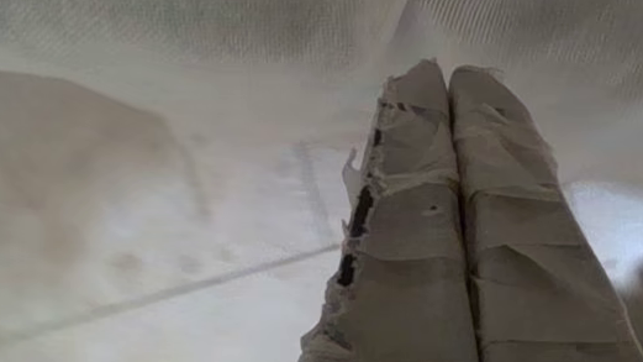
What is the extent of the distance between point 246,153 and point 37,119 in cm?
17.0

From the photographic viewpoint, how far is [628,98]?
0.468 ft

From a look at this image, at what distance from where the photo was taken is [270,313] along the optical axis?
2.104 ft

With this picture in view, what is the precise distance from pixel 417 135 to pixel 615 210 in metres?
0.518

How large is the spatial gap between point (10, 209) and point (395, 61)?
58.3 centimetres

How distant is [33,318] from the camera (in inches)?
26.48

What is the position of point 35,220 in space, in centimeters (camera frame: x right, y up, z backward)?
(-22.7, -3.1, -66.2)

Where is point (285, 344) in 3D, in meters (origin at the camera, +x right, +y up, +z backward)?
(-0.027, -0.128, -0.644)

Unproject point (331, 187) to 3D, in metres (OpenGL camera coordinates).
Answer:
(0.009, -0.004, -0.620)

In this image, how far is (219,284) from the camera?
0.645 meters

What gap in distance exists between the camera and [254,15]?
0.469 feet

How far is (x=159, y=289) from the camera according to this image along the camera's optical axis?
653 mm

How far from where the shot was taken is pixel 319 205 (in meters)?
0.624

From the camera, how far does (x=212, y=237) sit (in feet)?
2.102

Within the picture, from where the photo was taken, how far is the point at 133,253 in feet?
2.141
